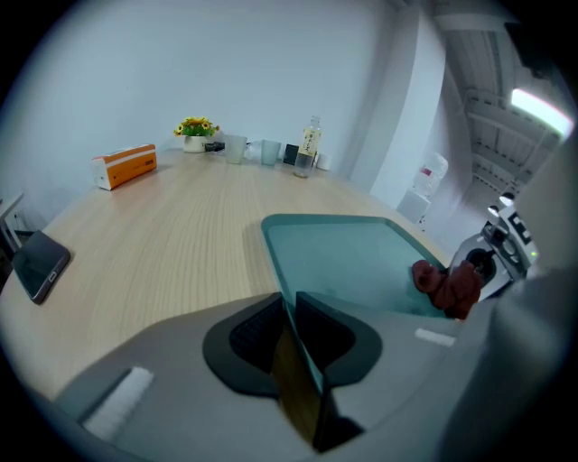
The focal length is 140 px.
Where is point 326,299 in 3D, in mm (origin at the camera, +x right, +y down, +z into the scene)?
(27, 50, 87)

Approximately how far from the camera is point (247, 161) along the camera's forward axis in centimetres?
52.3

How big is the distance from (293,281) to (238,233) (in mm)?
92

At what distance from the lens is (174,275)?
10.1 cm

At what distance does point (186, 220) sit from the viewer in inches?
6.45

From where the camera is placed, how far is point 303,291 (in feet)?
0.429

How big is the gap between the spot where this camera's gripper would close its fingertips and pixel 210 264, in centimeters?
8.8

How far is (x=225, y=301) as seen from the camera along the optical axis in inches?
3.88

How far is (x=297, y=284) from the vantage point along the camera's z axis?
128mm

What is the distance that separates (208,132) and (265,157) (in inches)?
13.76

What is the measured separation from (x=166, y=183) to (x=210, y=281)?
280 millimetres

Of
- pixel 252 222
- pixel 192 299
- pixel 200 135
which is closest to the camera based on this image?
pixel 192 299

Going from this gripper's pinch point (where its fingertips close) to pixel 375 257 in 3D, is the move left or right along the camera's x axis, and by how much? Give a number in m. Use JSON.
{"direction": "right", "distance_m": 0.130}

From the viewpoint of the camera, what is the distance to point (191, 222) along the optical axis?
6.42 inches

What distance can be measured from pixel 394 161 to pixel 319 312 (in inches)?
47.09

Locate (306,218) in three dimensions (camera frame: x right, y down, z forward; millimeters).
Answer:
(30, -15, 220)

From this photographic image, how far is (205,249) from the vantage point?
13.6cm

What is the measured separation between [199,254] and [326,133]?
1.039m

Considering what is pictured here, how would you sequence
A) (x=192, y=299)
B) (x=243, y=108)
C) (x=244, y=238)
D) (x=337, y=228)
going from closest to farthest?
(x=192, y=299) < (x=244, y=238) < (x=337, y=228) < (x=243, y=108)

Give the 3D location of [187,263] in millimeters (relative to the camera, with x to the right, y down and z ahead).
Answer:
(-101, 35, 116)

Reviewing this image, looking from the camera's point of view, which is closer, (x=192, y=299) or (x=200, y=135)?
(x=192, y=299)

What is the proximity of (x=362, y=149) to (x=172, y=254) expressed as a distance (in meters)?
1.269

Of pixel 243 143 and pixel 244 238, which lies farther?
pixel 243 143

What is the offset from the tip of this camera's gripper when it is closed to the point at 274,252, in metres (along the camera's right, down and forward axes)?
(-0.024, -0.025, 0.045)

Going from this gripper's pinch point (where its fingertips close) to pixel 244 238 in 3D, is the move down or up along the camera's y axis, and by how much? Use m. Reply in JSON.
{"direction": "up", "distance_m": 0.040}

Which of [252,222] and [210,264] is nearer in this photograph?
[210,264]

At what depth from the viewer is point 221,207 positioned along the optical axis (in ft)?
0.682
